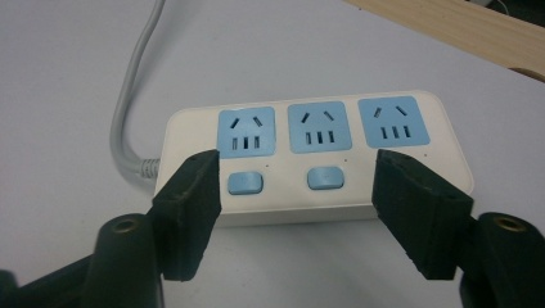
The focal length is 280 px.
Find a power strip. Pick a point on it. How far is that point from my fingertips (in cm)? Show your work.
Where the fingertips would meet: at (294, 170), depth ≈ 11.2 cm
Power strip: at (297, 145), depth ≈ 15.6 cm
Ahead = object depth - fingertip depth = 15.6 - 11.2 = 4.4 cm
Right of the fingertips ≈ 0.5 cm
Down from the fingertips ≈ -1.1 cm
Total distance = √(ahead² + right² + down²) = √(4.4² + 0.5² + (-1.1)²) = 4.6 cm
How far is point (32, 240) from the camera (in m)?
0.173
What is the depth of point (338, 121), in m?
0.161
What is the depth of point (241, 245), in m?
0.161
